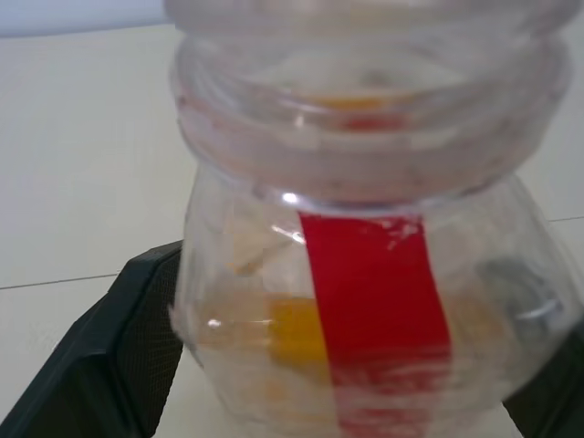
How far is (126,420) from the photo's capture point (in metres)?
0.06

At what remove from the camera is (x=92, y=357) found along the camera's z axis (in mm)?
58

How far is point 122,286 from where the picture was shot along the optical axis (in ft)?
0.23

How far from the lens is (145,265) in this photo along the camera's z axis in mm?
73

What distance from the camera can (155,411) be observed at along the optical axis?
70 mm

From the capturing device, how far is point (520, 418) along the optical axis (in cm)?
7.5

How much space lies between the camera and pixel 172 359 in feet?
0.25

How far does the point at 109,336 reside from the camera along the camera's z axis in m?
0.06
